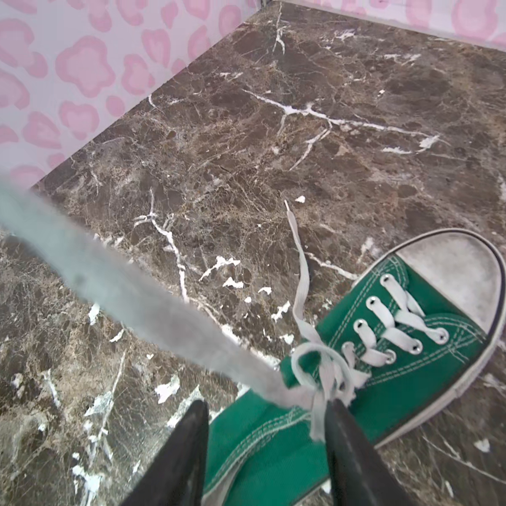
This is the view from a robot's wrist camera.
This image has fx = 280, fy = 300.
Input: Suppose the picture is drawn on a screen starting at its top row. Which shows up first, the sneaker or the scuffed white toe cap seen at x=458, y=262?
[A] the scuffed white toe cap [B] the sneaker
Output: [A]
Input: If the gripper closed right now aiming at the sneaker, on which side of the sneaker, from the camera's view, would the gripper close, left or right?
[A] right [B] left
Output: [B]
